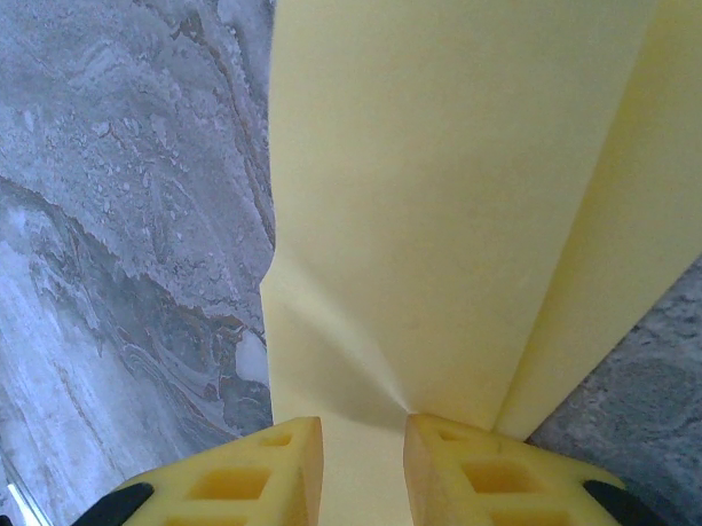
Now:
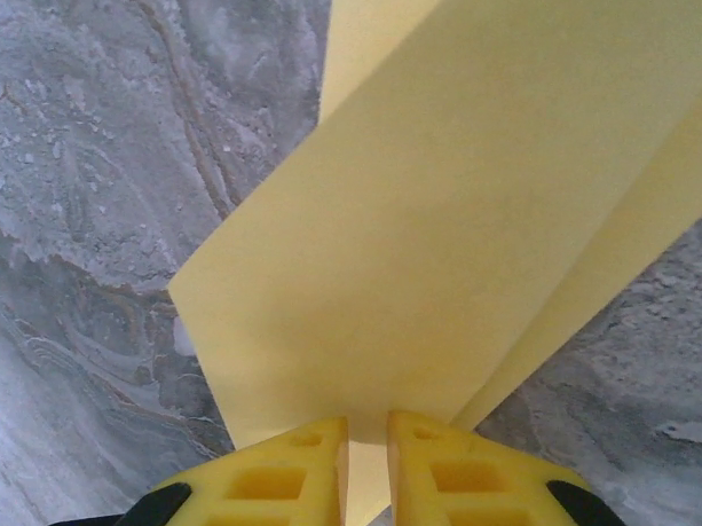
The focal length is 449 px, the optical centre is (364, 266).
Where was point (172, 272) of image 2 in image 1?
[234, 299]
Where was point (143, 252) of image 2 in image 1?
[211, 279]
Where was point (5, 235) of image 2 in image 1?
[109, 252]
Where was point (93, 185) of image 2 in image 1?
[172, 213]
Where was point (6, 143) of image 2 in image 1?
[110, 173]
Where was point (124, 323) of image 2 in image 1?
[196, 342]
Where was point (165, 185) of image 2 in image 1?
[228, 217]
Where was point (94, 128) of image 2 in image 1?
[173, 162]
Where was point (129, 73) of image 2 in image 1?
[200, 112]
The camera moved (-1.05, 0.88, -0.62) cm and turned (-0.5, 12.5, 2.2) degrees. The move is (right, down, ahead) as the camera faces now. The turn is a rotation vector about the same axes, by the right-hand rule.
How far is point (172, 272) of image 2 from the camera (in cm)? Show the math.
In image 1: (234, 299)
Lens distortion: small
Corrected for the turn = (234, 299) rotated by (0.5, -12.5, -2.2) degrees = (120, 305)
Parallax in x = 120 - 172 = -52 px
Pixels from centre = 120 - 364 = -244 px
Depth = (focal length · move right - pixels from centre · move ahead) / parallax = (449 · (-1.05) - (-244) · (-0.62)) / (-52) = (-471.45 - 151.28) / (-52) = -622.73 / (-52) = 12.0 cm
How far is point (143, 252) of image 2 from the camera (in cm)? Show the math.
In image 1: (211, 279)
Lens distortion: small
Corrected for the turn = (211, 279) rotated by (0.5, -12.5, -2.2) degrees = (92, 285)
Parallax in x = 92 - 143 = -51 px
Pixels from centre = 92 - 364 = -272 px
Depth = (focal length · move right - pixels from centre · move ahead) / parallax = (449 · (-1.05) - (-272) · (-0.62)) / (-51) = (-471.45 - 168.64) / (-51) = -640.09 / (-51) = 12.6 cm
